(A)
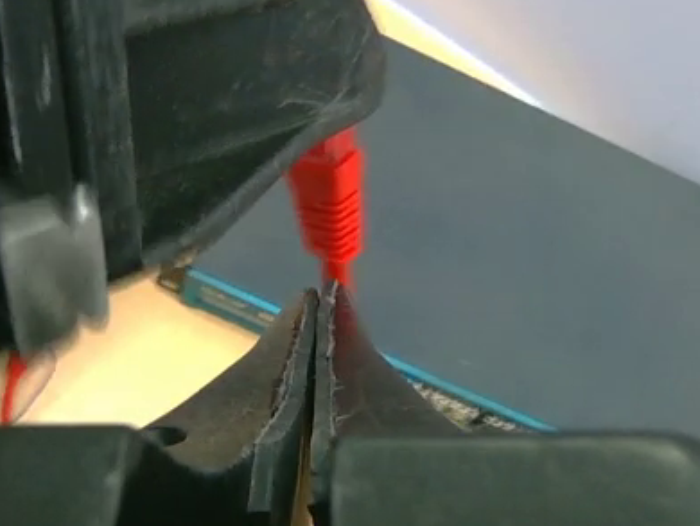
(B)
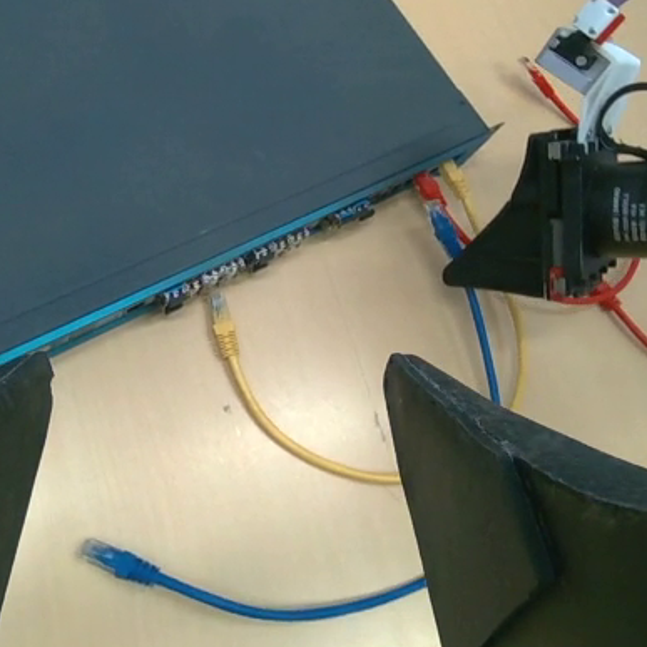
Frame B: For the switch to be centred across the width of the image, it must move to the right.
